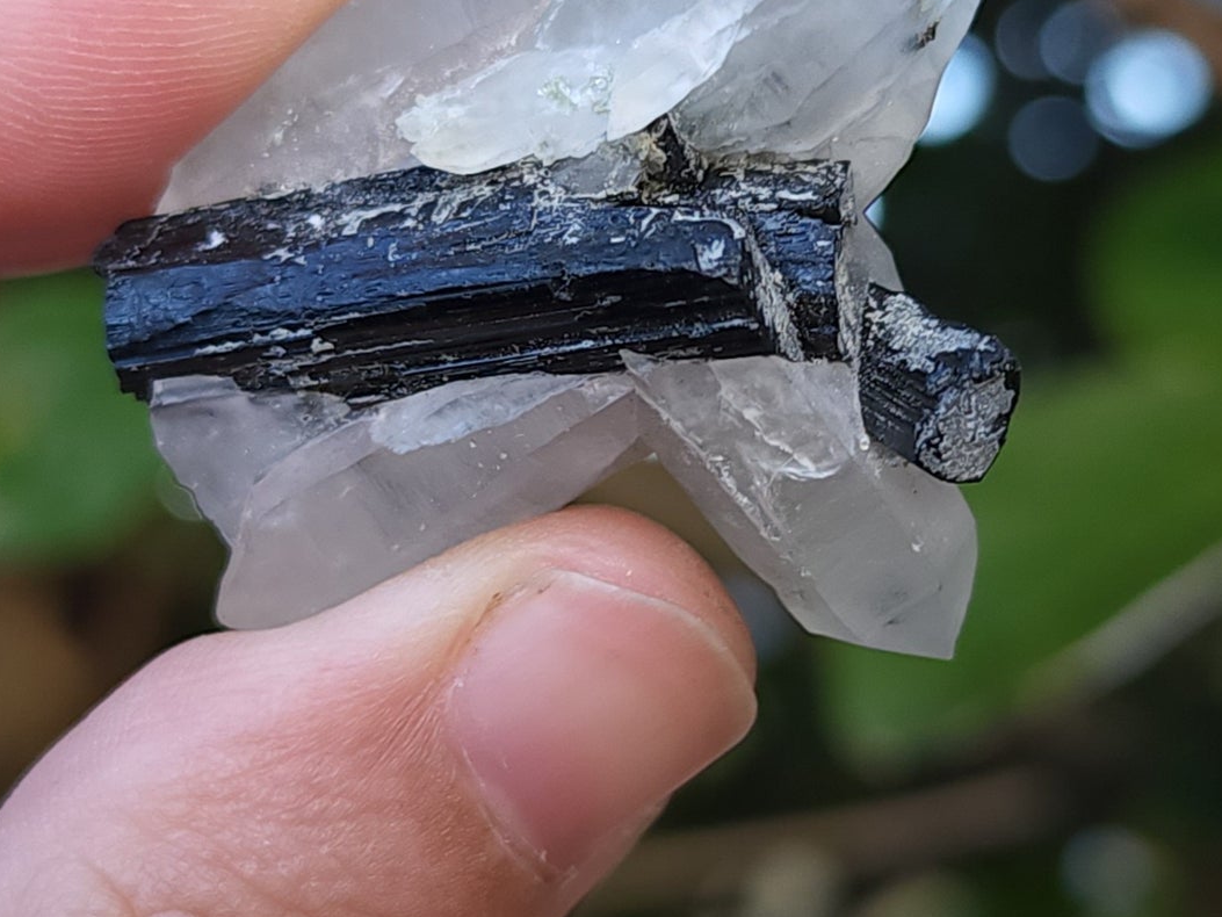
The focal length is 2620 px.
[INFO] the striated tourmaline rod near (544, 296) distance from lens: 119 mm.
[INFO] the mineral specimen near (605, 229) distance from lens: 118 mm.
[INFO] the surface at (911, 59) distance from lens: 122 mm.
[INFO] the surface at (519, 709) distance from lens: 118 mm.
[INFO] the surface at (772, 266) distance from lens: 118 mm.
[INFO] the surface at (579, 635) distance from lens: 117 mm.
